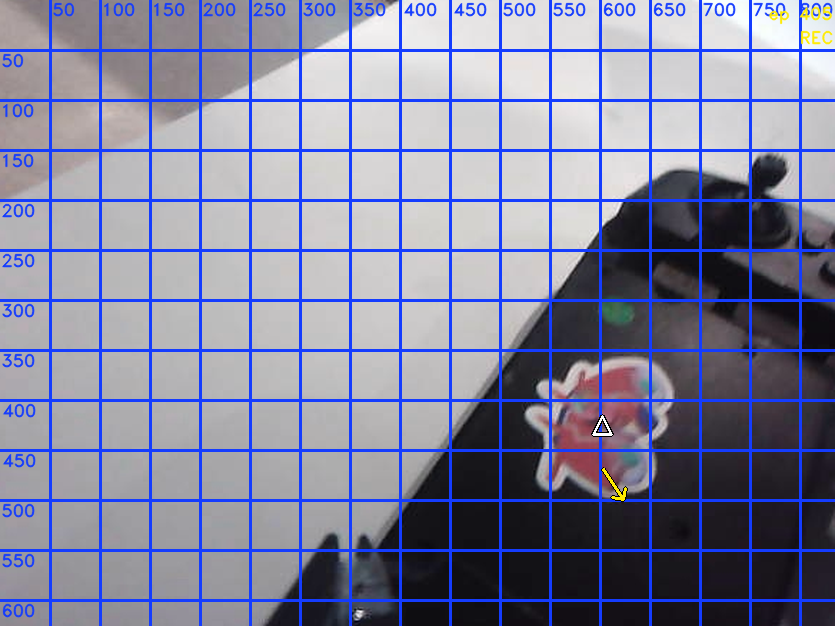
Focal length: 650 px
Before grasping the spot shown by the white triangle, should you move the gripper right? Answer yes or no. yes
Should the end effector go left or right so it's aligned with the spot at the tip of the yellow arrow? right
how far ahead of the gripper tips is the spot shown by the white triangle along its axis approximately 6.9cm
